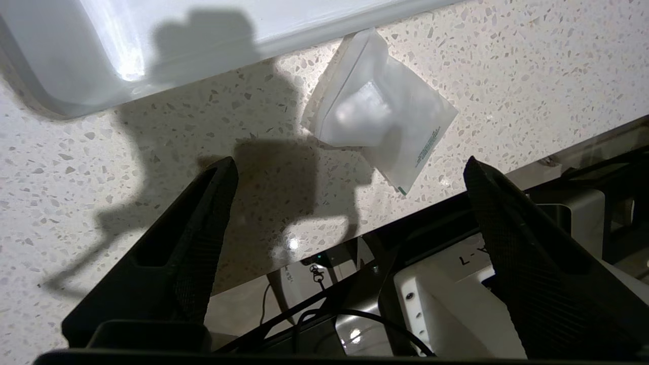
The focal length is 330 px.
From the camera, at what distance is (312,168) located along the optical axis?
209mm

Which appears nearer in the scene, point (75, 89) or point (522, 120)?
point (75, 89)

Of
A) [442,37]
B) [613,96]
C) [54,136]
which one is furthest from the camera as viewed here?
[613,96]

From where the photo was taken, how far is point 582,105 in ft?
0.835

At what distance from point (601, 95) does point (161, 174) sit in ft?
1.075

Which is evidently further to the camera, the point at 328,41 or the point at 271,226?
the point at 271,226

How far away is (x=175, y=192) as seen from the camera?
19.1 centimetres

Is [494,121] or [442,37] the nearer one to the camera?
[442,37]

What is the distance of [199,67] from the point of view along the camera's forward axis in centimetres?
19.0

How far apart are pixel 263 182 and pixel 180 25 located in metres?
0.110

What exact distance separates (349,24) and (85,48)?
15.9cm

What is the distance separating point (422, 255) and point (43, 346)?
339mm

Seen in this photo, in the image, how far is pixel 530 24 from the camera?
0.219 metres

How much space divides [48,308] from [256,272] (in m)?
0.120

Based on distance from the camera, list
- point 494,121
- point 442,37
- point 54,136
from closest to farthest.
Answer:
1. point 54,136
2. point 442,37
3. point 494,121

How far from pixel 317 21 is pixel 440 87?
0.295 ft

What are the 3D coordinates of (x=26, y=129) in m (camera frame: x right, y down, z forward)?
(-0.146, -0.029, 0.161)

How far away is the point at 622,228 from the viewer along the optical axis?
1.453 ft

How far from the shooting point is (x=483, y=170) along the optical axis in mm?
124

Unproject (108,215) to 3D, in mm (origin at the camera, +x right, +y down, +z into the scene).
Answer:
(-121, 16, 185)

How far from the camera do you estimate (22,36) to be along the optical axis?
16.8 cm

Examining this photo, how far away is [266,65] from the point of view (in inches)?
7.05

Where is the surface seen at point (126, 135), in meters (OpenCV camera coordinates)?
(-0.105, -0.028, 0.175)
